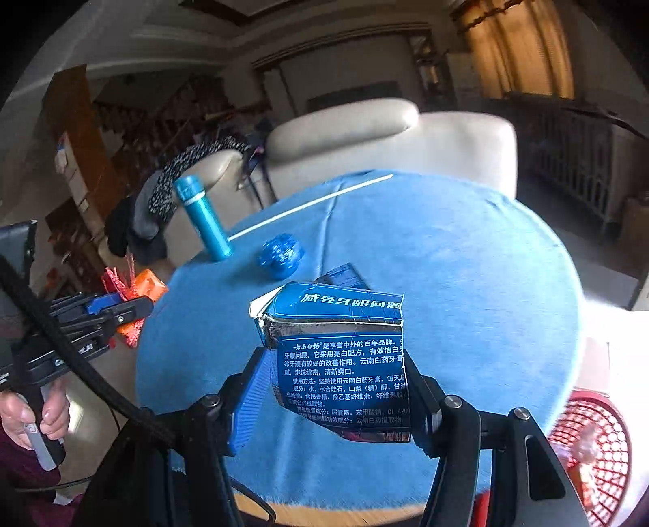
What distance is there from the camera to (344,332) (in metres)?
0.103

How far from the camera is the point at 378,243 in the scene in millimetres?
429

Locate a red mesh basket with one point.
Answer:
[596, 454]

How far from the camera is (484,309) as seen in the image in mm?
256

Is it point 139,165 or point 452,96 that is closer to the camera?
point 139,165

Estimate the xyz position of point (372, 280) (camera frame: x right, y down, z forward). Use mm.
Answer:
(64, -7, 356)

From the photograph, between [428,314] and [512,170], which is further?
[512,170]

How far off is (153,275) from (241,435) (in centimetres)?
18.9

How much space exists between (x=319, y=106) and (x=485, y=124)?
424.3 centimetres

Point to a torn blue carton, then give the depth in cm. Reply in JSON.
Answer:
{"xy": [345, 361], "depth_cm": 9.8}

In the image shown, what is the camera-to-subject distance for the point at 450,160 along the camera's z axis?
2.182ft

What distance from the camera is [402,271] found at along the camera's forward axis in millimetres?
354

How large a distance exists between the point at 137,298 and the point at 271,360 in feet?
0.507

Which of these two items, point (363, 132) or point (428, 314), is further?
point (363, 132)

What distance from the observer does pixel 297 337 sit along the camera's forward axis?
107mm

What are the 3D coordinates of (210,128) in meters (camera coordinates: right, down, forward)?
(-1.761, -2.346, 2.878)

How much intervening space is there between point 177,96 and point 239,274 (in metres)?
4.032

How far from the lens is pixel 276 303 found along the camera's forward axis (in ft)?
0.391

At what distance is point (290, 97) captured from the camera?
11.951 ft
